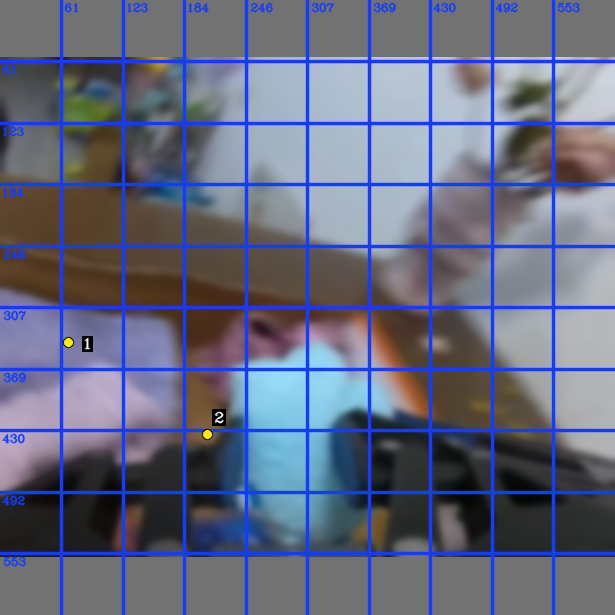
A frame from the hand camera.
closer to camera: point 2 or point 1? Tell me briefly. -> Point 2 and point 1 differ in depth, and the closer of them is point 1.
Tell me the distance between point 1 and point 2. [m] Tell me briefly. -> Point 1 and point 2 are 0.11 metres apart.
